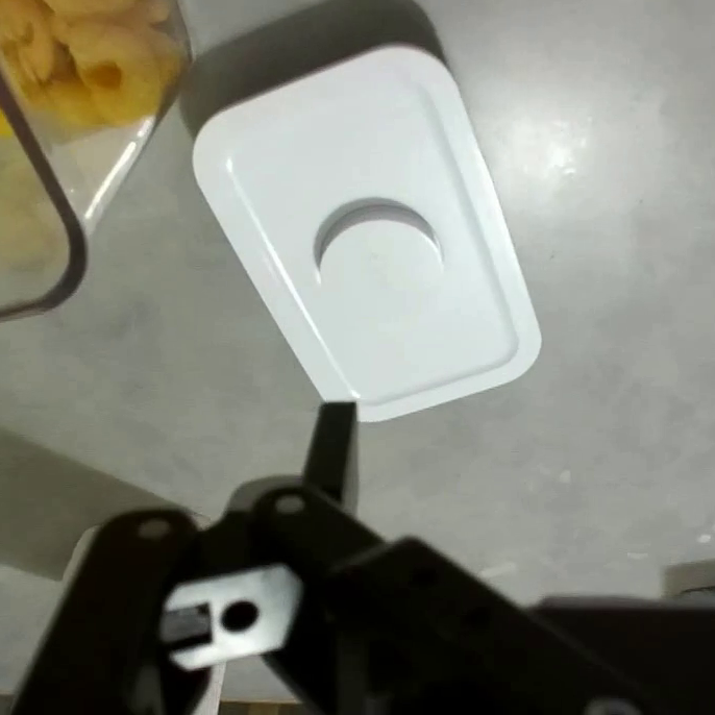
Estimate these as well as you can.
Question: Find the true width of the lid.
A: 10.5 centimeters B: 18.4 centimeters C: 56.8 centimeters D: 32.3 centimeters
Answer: A

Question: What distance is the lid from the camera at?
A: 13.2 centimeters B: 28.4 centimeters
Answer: B

